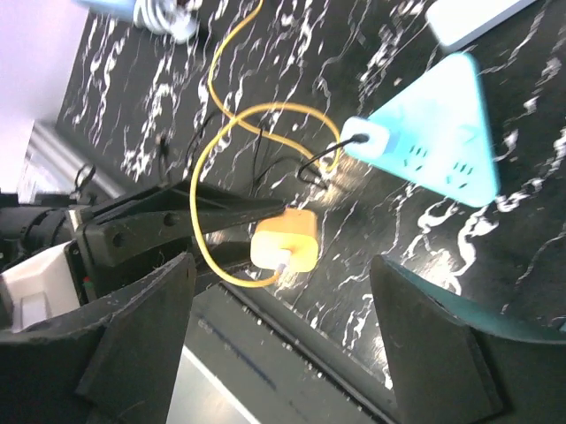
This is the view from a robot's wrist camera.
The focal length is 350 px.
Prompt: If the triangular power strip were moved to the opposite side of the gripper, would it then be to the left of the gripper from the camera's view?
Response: Yes.

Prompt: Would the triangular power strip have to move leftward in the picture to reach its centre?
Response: Yes.

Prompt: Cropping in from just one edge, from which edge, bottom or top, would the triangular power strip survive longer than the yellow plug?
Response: Bottom.

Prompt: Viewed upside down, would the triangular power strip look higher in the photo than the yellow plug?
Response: No.

